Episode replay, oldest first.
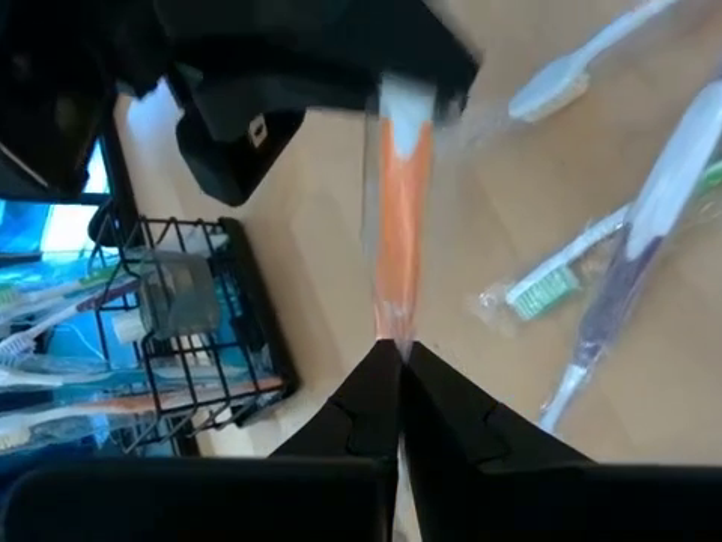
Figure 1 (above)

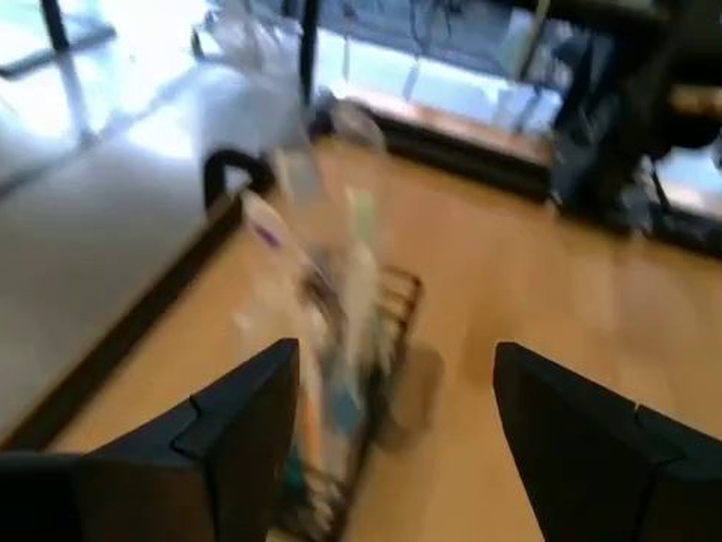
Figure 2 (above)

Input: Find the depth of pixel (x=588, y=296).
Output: 50.4 cm
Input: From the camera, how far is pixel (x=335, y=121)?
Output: 64.2 cm
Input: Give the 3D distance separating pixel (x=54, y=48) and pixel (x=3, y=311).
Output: 174.6 cm
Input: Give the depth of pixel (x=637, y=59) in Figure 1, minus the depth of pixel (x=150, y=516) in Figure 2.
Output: 14.3 cm
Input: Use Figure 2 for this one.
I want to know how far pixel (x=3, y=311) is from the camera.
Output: 133.3 cm
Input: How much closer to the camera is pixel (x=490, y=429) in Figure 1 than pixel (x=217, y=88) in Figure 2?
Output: 238.3 cm
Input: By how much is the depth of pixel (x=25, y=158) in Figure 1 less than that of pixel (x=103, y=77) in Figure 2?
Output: 222.5 cm
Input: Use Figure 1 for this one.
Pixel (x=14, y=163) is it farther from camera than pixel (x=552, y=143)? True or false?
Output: false
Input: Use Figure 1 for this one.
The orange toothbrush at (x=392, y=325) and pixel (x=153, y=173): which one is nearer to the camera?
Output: the orange toothbrush at (x=392, y=325)
